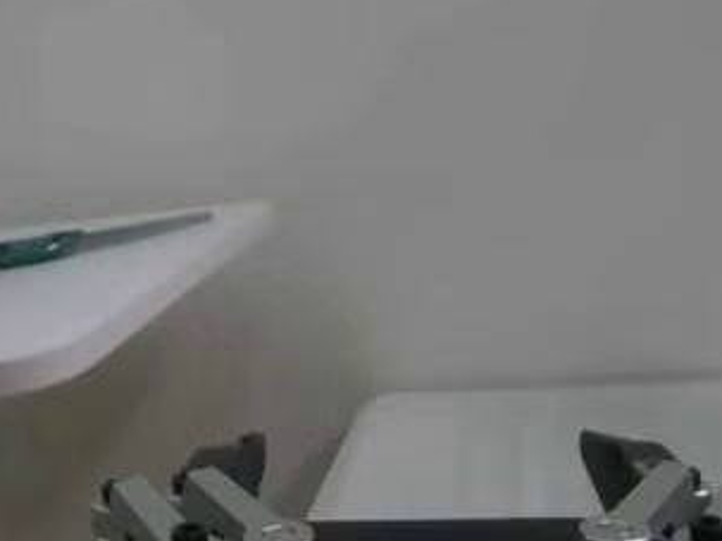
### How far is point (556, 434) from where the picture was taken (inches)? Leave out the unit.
24.7

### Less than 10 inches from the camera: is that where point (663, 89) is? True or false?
False

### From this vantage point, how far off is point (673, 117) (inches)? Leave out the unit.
25.0

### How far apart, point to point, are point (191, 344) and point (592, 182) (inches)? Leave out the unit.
16.3

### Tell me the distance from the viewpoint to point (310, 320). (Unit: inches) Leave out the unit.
29.7

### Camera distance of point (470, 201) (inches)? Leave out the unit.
27.1

